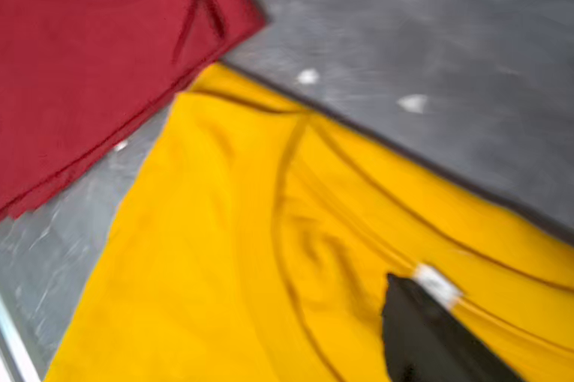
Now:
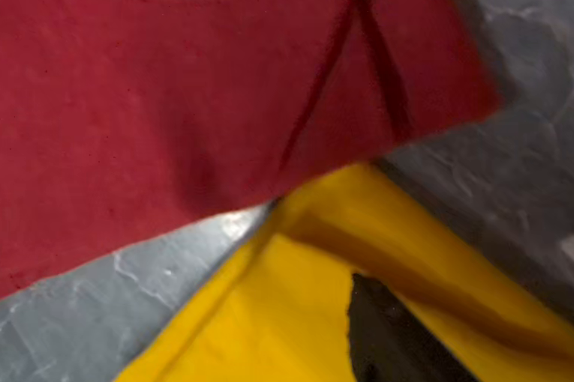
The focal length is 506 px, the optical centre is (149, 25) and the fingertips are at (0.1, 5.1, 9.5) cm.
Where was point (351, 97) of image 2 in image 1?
[202, 31]
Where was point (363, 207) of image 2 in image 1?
[217, 80]
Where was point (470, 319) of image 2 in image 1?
[261, 109]
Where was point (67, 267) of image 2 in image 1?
[85, 159]
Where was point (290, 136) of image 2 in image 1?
[175, 53]
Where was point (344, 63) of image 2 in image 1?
[198, 18]
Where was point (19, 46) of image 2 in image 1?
[59, 50]
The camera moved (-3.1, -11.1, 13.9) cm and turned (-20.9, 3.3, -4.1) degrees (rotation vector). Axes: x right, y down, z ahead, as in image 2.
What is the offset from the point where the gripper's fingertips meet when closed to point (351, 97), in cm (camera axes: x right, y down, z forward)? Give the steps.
Match in image 1: (202, 31)
Lens distortion: small
With the camera's turn undone = (202, 31) rotated by (20.9, -3.3, 4.1) degrees = (181, -158)
Shift in y = -158 - 97 = -255 px
Pixels from centre = -158 - 25 = -183 px
Depth = (focal length × move down - pixels from centre × move ahead) / shift = (506 × (-11.1) - (-183) × 13.9) / (-255) = (-5616.6 - (-2543.7)) / (-255) = -3072.9 / (-255) = 12.1 cm
Right of the camera = (x - centre x) × depth / focal length = (351 - 149) × 12.1 / 506 = 4.8 cm
Down from the camera = (y - centre y) × depth / focal length = (97 - 25) × 12.1 / 506 = 1.7 cm
From the fingertips = (right, down, depth) - fingertips = (4.8, 1.7, 12.1) - (0.1, 5.1, 9.5) = (4.7, -3.4, 2.6) cm
Would closing now pinch that exact spot? no
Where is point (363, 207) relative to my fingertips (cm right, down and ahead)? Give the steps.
Match in image 1: (217, 80)
Lens distortion: small
With the camera's turn undone = (217, 80) rotated by (20.9, -3.3, 4.1) degrees = (191, -104)
Shift in y = -104 - 207 = -311 px
Pixels from centre = -104 - 25 = -129 px
Depth = (focal length × move down - pixels from centre × move ahead) / shift = (506 × (-11.1) - (-129) × 13.9) / (-311) = (-5616.6 - (-1793.1)) / (-311) = -3823.5 / (-311) = 12.3 cm
Right of the camera ≈ 5.2 cm
Down from the camera ≈ 4.1 cm
From the fingertips = (right, down, depth) - fingertips = (5.2, 4.1, 12.3) - (0.1, 5.1, 9.5) = (5.1, -1.0, 2.8) cm
Would closing now pinch that exact spot? no
